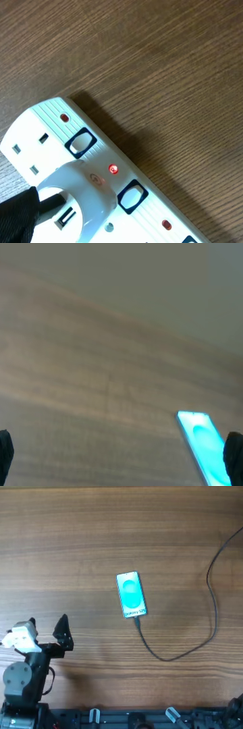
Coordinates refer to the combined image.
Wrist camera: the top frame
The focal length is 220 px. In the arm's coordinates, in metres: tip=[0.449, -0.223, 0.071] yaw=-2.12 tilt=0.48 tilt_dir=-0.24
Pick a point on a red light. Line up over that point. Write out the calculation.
Red light: at (113, 169)
Where the gripper would land: (160, 168)
Offset right in the picture ~ -0.032 m
Offset up in the picture ~ 0.002 m
Picture right, in the arm's axes = (cos(yaw), sin(yaw)) = (cos(-2.12), sin(-2.12)) = (-0.522, -0.853)
Picture up, in the arm's axes = (-sin(yaw), cos(yaw)) = (0.853, -0.522)
Move = offset right * picture right + offset up * picture up = -0.032 * (-0.522, -0.853) + 0.002 * (0.853, -0.522) = (0.018, 0.026) m
Goal = tip + move = (0.449, -0.223) + (0.018, 0.026) = (0.467, -0.197) m
Length of the move = sqrt(0.018**2 + 0.026**2) = 0.032 m
Lined up already (within 0.02 m)? 0.032 >= 0.02, so no
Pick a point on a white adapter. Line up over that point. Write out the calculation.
White adapter: at (76, 196)
Where the gripper would land: (160, 168)
Offset right in the picture ~ -0.041 m
Offset up in the picture ~ -0.006 m
Picture right, in the arm's axes = (cos(yaw), sin(yaw)) = (cos(-2.12), sin(-2.12)) = (-0.522, -0.853)
Picture up, in the arm's axes = (-sin(yaw), cos(yaw)) = (0.853, -0.522)
Move = offset right * picture right + offset up * picture up = -0.041 * (-0.522, -0.853) + (-0.006) * (0.853, -0.522) = (0.016, 0.038) m
Goal = tip + move = (0.449, -0.223) + (0.016, 0.038) = (0.465, -0.185) m
Length of the move = sqrt(0.016**2 + 0.038**2) = 0.041 m
Lined up already (within 0.02 m)? 0.041 >= 0.02, so no
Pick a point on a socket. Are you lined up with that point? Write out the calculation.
Socket: at (45, 132)
Where the gripper would land: (160, 168)
Offset right in the picture ~ -0.084 m
Offset up in the picture ~ 0.027 m
Picture right, in the arm's axes = (cos(yaw), sin(yaw)) = (cos(-2.12), sin(-2.12)) = (-0.522, -0.853)
Picture up, in the arm's axes = (-sin(yaw), cos(yaw)) = (0.853, -0.522)
Move = offset right * picture right + offset up * picture up = -0.084 * (-0.522, -0.853) + 0.027 * (0.853, -0.522) = (0.067, 0.058) m
Goal = tip + move = (0.449, -0.223) + (0.067, 0.058) = (0.516, -0.165) m
Length of the move = sqrt(0.067**2 + 0.058**2) = 0.089 m
Lined up (within 0.02 m)? 0.089 >= 0.02, so no
